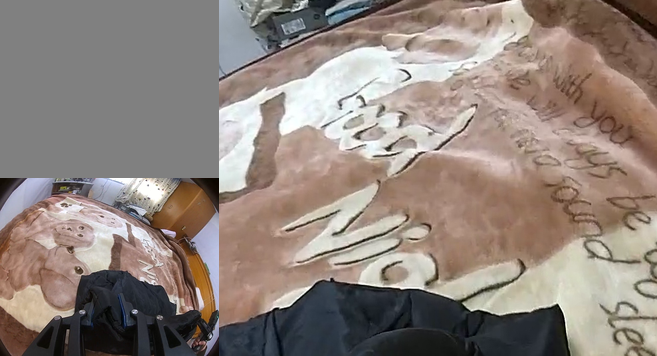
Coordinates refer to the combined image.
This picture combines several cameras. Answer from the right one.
Operator: What's the range from the camera to the spot at pixel [584, 36]? Give it in cm. A rough figure will do. Reply in plain English.
Robot: The spot at pixel [584, 36] sits 57 centimetres from the camera.
Operator: Looking at this photo, what's the depth of the spot at pixel [460, 247]? Give it in cm. A rough figure will do. Reply in plain English.
Robot: The image puts the spot at pixel [460, 247] at a depth of 42 centimetres.
Operator: Is it the spot at pixel [463, 95] or the spot at pixel [223, 355] that's closer to the camera? Reply in plain English.
Robot: Of the spot at pixel [223, 355] and the spot at pixel [463, 95], the one nearer the lens is the spot at pixel [223, 355].
Operator: what is the distance from camera to the spot at pixel [516, 81] minus the distance to the spot at pixel [502, 162]
Give it in cm. A rough figure will do. Reply in plain English.
Robot: The range offset of the spot at pixel [516, 81] beyond the spot at pixel [502, 162] is 14 centimetres.
